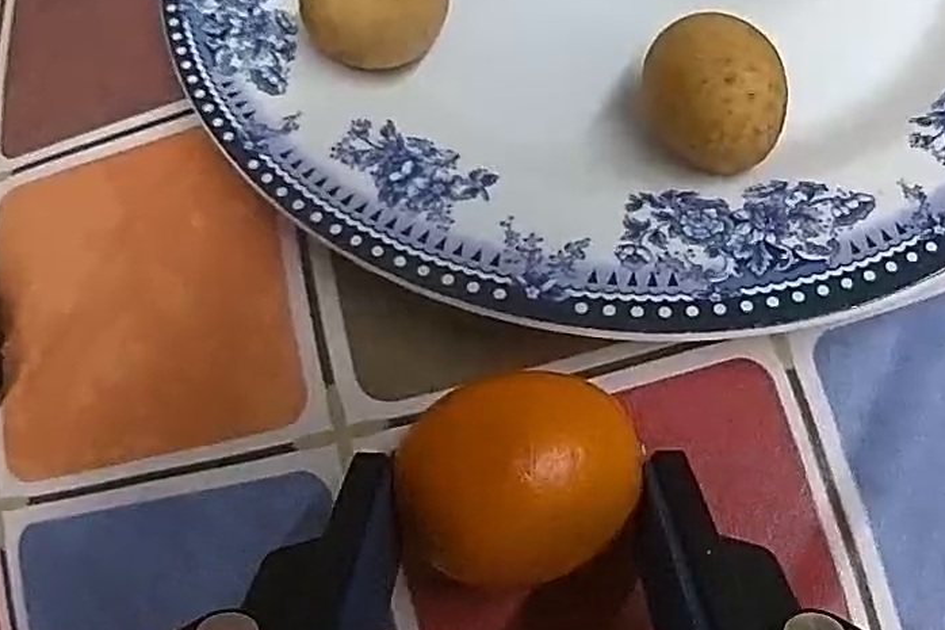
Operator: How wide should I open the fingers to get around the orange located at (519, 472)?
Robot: 0.033 m
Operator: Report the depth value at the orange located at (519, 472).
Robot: 0.105 m
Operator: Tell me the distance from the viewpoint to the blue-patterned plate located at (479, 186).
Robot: 0.142 m
